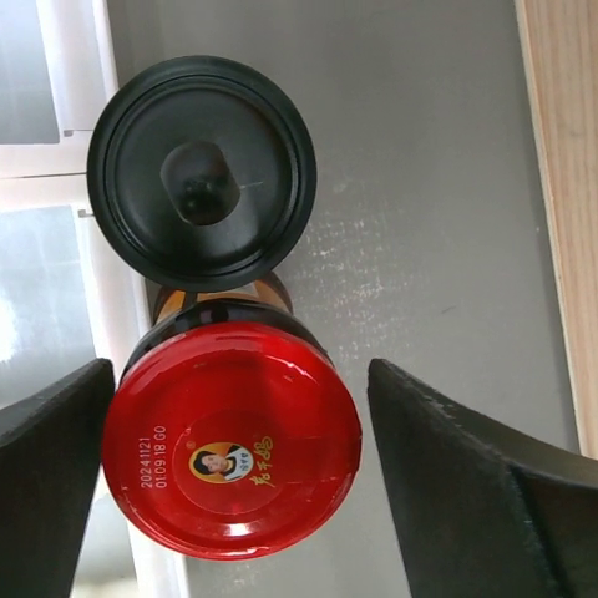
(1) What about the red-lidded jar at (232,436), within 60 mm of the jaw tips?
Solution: yes
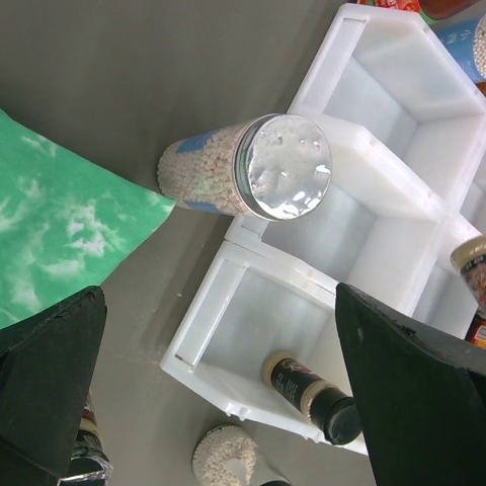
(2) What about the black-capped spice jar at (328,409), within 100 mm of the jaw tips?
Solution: no
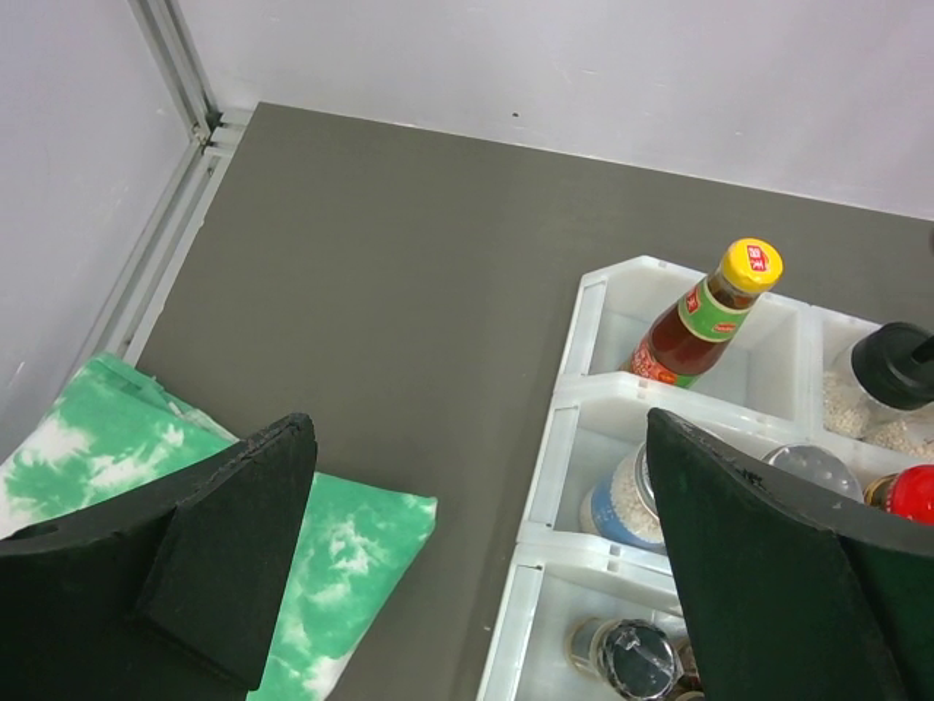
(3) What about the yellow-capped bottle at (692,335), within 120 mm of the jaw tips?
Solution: no
